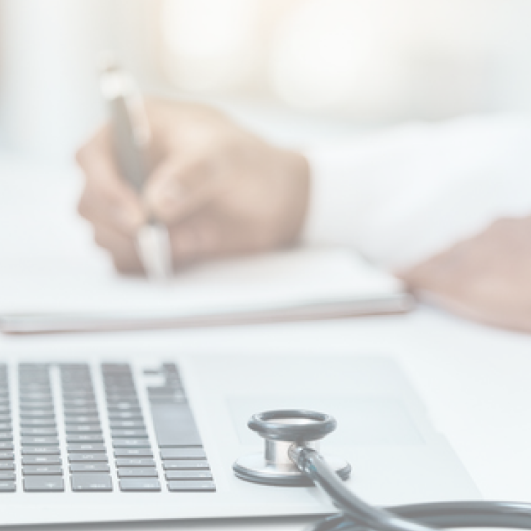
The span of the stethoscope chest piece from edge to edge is 4.1 centimeters.
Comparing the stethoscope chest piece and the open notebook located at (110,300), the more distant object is the open notebook.
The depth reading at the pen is 109.8 centimeters.
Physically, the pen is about 13.4 centimeters in length.
